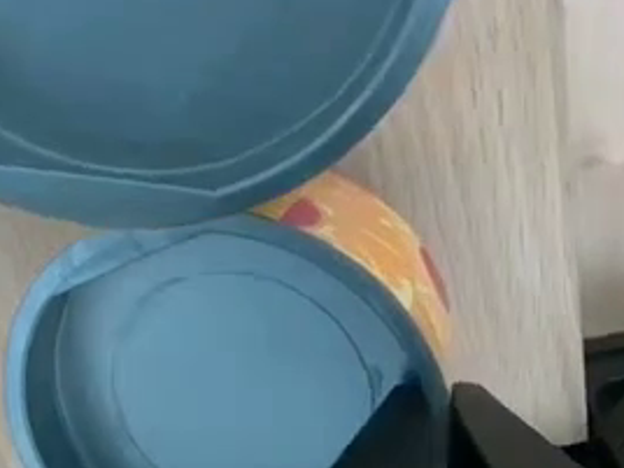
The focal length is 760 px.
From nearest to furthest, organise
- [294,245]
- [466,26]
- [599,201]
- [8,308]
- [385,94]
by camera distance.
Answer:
[385,94] < [294,245] < [466,26] < [8,308] < [599,201]

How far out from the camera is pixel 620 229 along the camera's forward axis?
0.19m

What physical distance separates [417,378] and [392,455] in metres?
0.02

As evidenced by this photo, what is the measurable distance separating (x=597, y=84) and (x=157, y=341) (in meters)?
0.12

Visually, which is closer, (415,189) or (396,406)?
(396,406)

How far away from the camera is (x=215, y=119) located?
3.37 inches

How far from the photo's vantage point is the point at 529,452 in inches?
3.07

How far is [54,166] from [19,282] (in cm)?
7.7

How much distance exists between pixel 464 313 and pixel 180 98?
0.270ft

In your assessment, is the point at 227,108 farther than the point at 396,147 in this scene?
No

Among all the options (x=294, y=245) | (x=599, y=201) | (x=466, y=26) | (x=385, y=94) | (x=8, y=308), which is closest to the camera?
(x=385, y=94)

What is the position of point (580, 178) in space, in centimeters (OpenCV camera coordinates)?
(6.7, -1.4, 18.5)

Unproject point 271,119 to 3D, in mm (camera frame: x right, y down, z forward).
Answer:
(-4, -12, 84)

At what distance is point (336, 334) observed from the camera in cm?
10.6

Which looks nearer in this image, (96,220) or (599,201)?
(96,220)

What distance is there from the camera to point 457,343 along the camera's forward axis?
0.15 metres

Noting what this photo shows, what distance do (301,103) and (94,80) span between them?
0.075ft

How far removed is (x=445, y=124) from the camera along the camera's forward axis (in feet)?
0.43

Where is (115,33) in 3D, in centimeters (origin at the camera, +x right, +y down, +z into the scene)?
(-2.1, -2.1, 8.4)

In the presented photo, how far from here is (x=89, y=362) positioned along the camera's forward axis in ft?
0.37

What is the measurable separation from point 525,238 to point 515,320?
1.8cm

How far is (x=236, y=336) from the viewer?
0.359ft

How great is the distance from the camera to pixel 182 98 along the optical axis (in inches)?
3.37
